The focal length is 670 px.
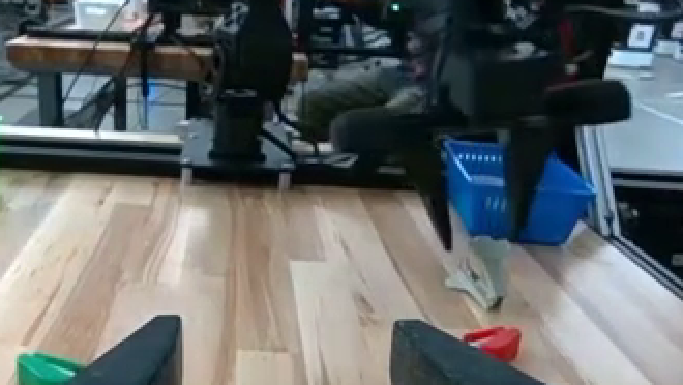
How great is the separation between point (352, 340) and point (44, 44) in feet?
4.058

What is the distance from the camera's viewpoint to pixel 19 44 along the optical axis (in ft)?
4.581

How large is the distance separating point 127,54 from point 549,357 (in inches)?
48.52

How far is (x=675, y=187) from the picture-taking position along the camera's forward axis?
84.0cm

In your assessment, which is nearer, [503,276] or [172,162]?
[503,276]

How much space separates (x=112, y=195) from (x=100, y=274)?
18.3 cm

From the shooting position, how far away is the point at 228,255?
562 millimetres

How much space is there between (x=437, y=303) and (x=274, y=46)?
325 mm

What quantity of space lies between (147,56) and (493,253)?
1.073 meters

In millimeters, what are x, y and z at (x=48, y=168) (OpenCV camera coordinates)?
(-328, -28, 716)

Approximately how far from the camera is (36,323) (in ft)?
1.380

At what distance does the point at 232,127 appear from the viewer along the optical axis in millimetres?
737

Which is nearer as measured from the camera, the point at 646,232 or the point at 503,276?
the point at 503,276

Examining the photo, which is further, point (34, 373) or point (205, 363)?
point (205, 363)

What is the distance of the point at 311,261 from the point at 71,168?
32.6 cm

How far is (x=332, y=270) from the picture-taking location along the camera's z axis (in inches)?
22.08

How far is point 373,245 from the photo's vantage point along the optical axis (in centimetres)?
62.0

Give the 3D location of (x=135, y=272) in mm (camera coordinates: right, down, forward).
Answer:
(-163, 63, 510)

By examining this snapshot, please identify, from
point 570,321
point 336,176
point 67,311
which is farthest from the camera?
point 336,176

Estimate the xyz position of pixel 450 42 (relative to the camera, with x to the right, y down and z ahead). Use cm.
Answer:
(6.6, -9.4, 44.8)

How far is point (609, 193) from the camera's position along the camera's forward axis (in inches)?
29.52

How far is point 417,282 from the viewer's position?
55.9 centimetres

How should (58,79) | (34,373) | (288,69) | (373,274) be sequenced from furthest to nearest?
(58,79)
(288,69)
(373,274)
(34,373)
